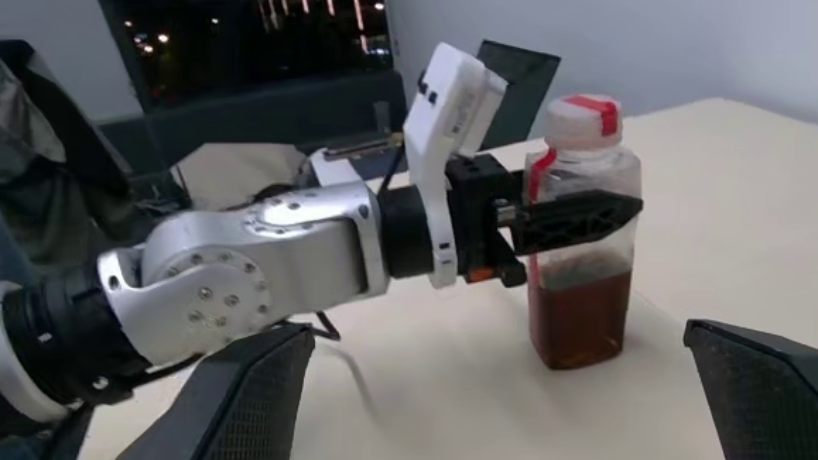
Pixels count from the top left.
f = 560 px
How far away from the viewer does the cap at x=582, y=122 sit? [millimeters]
286 millimeters or so.
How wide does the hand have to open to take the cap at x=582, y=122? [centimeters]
I'd put it at 3.9 centimeters.
